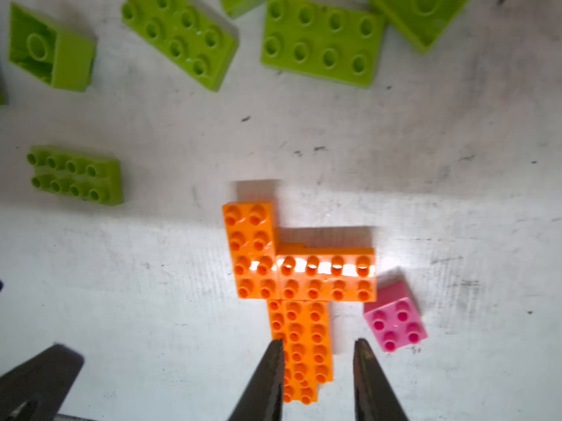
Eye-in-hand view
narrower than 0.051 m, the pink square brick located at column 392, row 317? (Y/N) Y.
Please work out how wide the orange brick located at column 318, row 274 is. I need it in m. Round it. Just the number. 0.03
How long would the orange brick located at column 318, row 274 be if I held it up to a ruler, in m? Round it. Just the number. 0.06
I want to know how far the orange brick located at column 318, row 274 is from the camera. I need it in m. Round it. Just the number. 0.16
